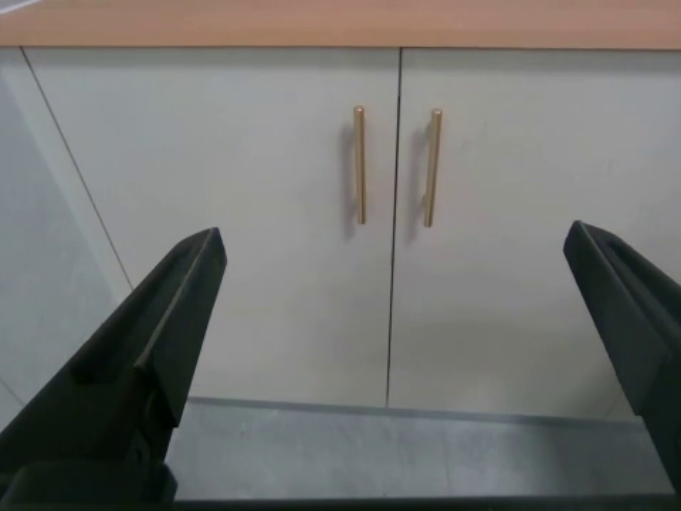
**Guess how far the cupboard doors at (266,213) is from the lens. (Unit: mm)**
600 millimetres.

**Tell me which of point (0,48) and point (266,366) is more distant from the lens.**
Point (266,366).

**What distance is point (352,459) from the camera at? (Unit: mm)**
900 millimetres.

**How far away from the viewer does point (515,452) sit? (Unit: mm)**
883 millimetres.

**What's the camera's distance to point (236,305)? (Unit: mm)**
720 millimetres.

